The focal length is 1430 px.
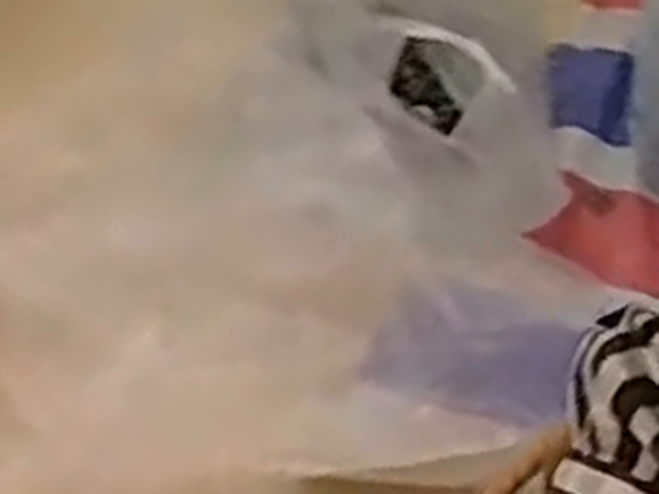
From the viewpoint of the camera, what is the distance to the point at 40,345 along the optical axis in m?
1.05

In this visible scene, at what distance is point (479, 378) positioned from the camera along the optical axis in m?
0.93

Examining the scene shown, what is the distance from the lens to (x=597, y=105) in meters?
1.07

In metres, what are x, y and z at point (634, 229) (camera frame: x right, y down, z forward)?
(0.218, -0.013, 1.007)

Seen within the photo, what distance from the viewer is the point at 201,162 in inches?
40.24

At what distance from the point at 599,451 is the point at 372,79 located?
22.27 inches

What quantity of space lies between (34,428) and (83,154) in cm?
19.5

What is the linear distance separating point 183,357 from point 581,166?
321mm

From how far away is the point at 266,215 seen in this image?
3.333ft

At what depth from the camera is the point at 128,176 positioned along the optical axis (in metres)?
1.03

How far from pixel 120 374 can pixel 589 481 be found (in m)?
0.63

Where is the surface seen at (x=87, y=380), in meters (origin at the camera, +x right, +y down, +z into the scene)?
(-0.169, 0.094, 1.039)

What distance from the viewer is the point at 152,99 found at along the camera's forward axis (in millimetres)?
1017

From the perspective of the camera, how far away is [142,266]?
1044 mm

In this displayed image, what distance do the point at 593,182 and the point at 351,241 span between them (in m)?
0.21

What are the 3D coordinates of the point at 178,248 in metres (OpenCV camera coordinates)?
(-0.107, 0.001, 1.040)

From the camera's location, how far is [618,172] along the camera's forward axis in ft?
3.43
